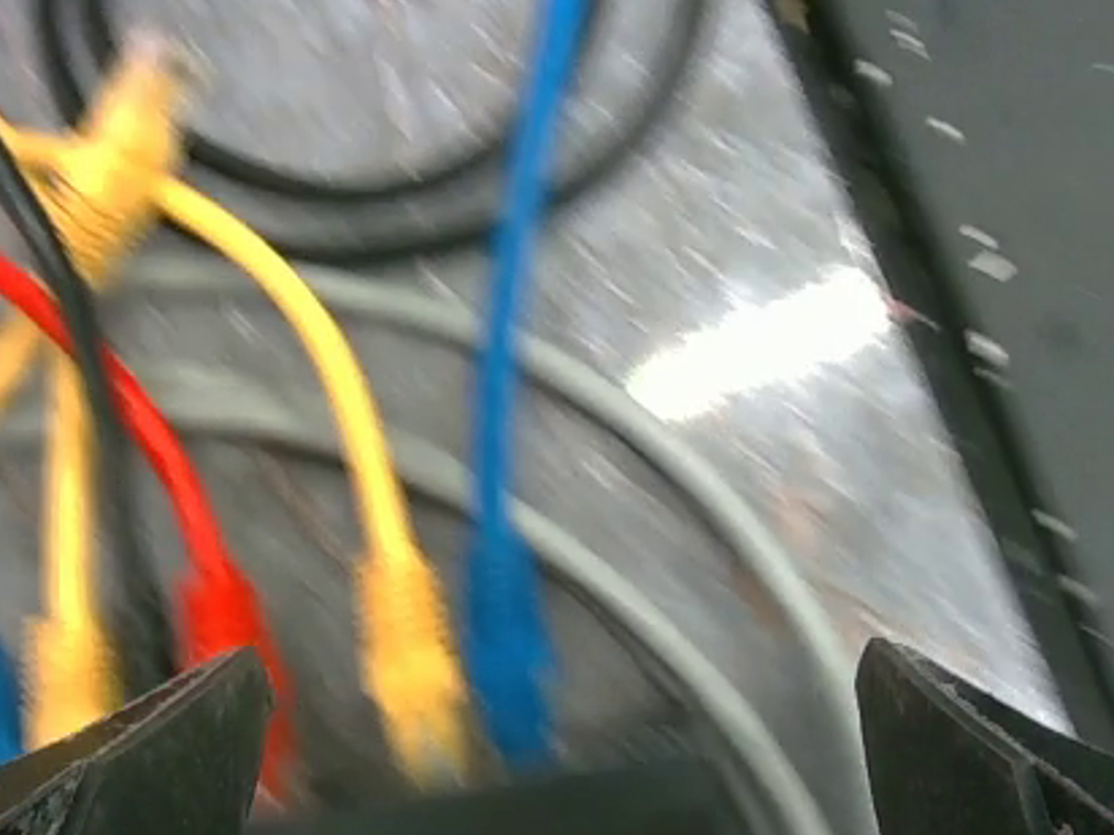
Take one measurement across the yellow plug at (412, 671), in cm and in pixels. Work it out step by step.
Real size ≈ 1.5 cm
Opposite edges: (365, 683), (457, 660)
Size in pixels = √((457 - 365)² + (683 - 660)²) = 95 px
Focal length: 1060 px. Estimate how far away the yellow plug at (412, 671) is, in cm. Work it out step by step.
Distance = focal length × real size / size in pixels = 1060 × 1.5 / 95 = 16.7 cm
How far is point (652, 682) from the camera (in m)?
0.189
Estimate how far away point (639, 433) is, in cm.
19.1
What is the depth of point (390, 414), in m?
0.198
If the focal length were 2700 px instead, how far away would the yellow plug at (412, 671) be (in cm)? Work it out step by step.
Distance = focal length × real size / size in pixels = 2700 × 1.5 / 95 = 42.6 cm
